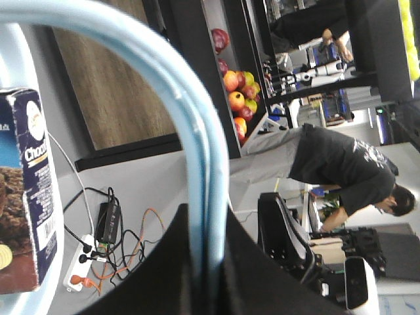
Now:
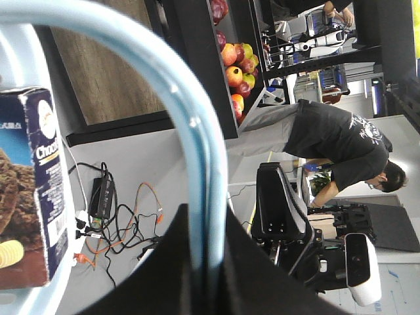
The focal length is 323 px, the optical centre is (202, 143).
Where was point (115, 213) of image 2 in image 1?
[120, 238]
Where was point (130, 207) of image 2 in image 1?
[135, 233]
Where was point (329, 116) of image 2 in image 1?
[333, 140]
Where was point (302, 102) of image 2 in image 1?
[305, 126]
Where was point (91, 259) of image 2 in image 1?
[97, 284]
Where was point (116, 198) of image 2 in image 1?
[122, 223]
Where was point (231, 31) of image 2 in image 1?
[233, 60]
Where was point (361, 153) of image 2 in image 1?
[367, 176]
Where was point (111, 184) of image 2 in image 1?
[118, 208]
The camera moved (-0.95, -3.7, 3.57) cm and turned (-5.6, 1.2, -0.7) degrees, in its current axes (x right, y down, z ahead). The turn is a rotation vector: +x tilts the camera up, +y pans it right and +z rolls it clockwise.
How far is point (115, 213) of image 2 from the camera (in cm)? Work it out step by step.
Same point in image 1: (120, 238)
Lens distortion: small
Without the rotation = (120, 238) rotated by (5.6, -1.2, 0.7) degrees = (114, 204)
Parallax in y = 204 − 213 = -9 px, too small to triangulate
Depth by eye ≈ 160.9 cm
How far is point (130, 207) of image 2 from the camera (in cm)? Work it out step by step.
Same point in image 1: (135, 233)
Lens distortion: small
Without the rotation = (135, 233) rotated by (5.6, -1.2, 0.7) degrees = (129, 199)
Parallax in y = 199 − 207 = -8 px, too small to triangulate
Depth by eye ≈ 173.6 cm
